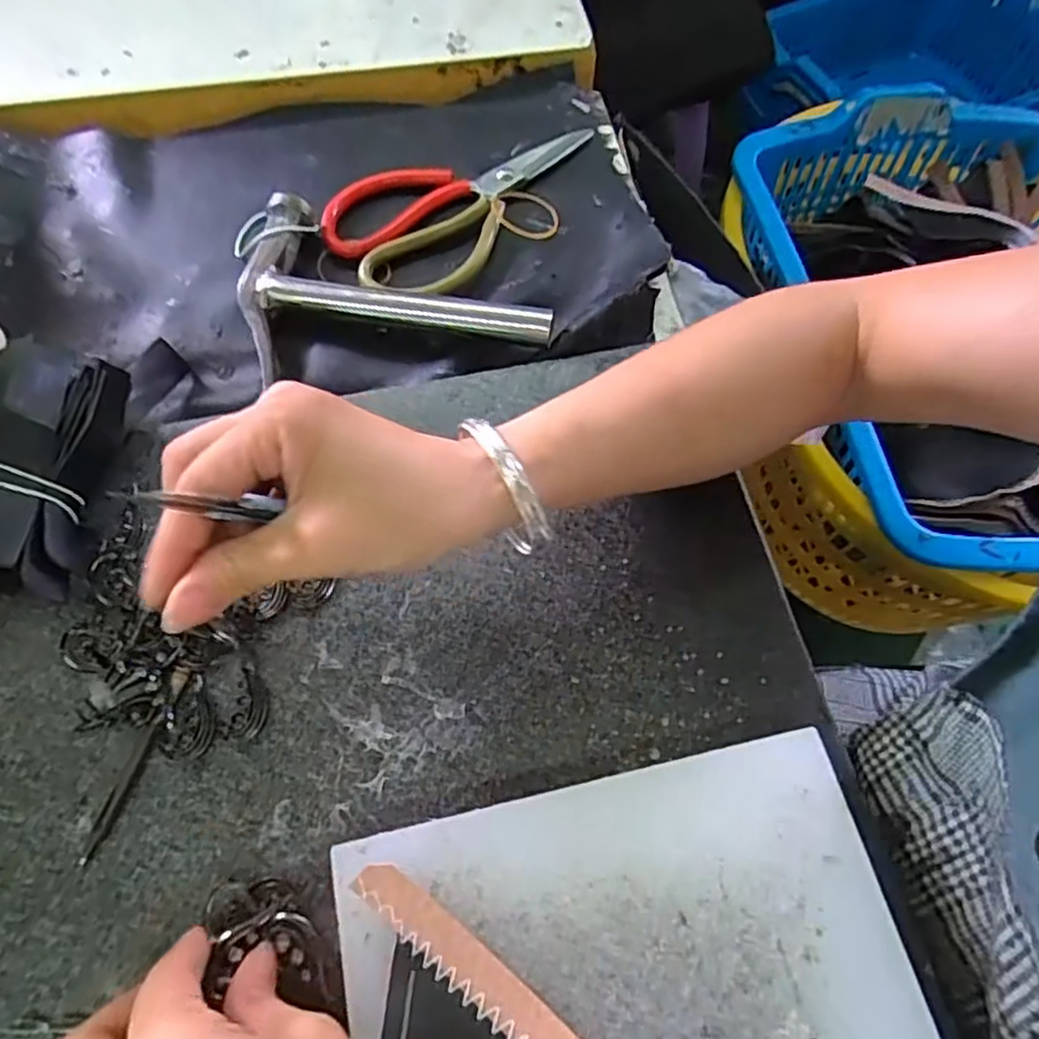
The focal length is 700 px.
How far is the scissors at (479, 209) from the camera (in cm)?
44.5
